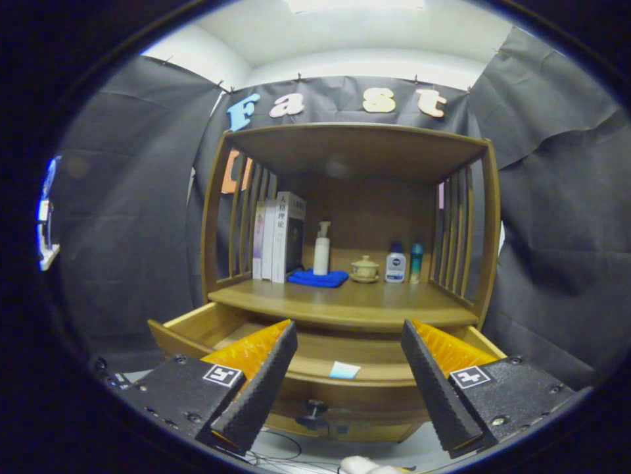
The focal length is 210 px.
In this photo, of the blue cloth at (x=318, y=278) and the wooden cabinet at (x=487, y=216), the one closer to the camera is the wooden cabinet.
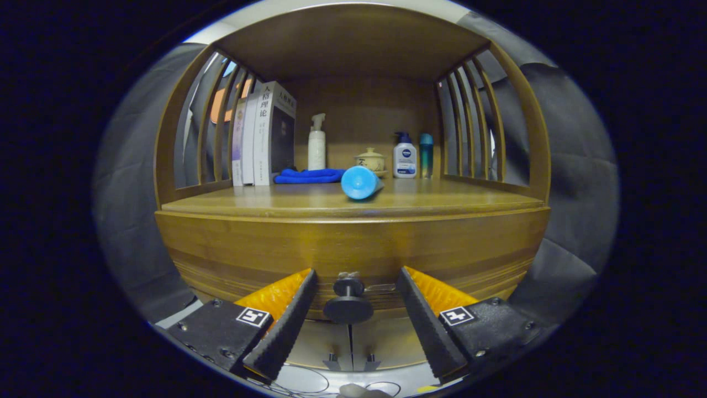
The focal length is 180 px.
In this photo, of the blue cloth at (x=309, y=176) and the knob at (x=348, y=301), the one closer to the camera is the knob.
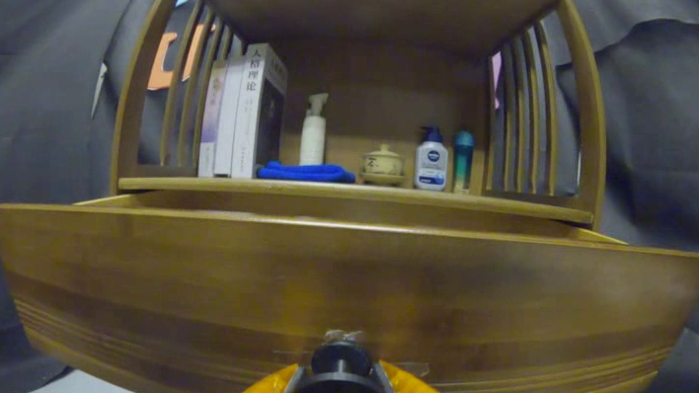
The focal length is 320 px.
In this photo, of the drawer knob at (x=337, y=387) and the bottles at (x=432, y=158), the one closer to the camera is the drawer knob.
